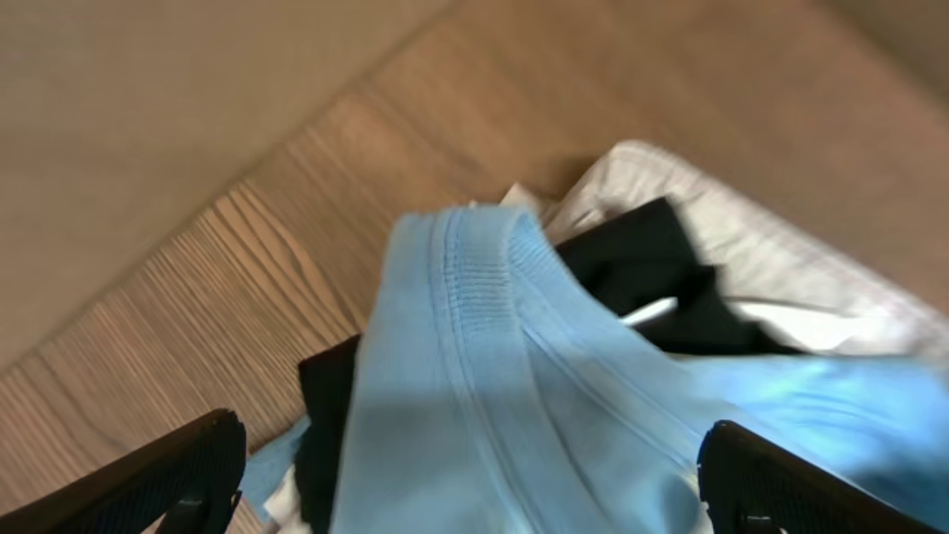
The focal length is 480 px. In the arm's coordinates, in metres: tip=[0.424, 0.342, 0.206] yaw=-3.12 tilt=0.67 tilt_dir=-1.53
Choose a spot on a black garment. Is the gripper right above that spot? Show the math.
Black garment: pixel (630, 260)
Spot straight below the gripper: (479, 393)
Error right in the picture ≈ 0.058 m
Error up in the picture ≈ 0.056 m
Picture right, in the arm's axes = (cos(yaw), sin(yaw)) = (cos(-3.12), sin(-3.12)) = (-1.000, -0.022)
Picture up, in the arm's axes = (-sin(yaw), cos(yaw)) = (0.022, -1.000)
Move = error right · picture right + error up · picture up = 0.058 · (-1.000, -0.022) + 0.056 · (0.022, -1.000) = (-0.057, -0.057) m
New position = tip + move = (0.424, 0.342) + (-0.057, -0.057) = (0.367, 0.285) m
Distance to move = √((-0.057)² + (-0.057)²) = 0.081 m
Lined up (within 0.02 m)? 0.081 ≥ 0.02, so no
